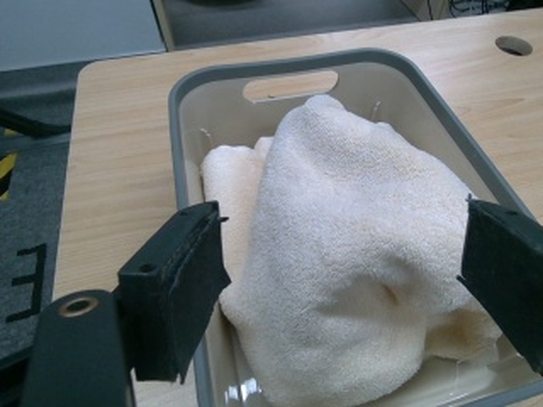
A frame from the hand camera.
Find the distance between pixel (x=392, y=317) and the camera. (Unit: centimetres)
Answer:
20 cm
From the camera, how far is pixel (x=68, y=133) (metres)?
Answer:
1.24 m
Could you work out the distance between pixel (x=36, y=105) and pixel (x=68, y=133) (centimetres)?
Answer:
21 cm
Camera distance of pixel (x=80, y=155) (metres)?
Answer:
0.36 m
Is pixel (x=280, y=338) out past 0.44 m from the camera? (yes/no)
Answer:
no
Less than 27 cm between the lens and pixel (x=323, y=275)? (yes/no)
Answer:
yes
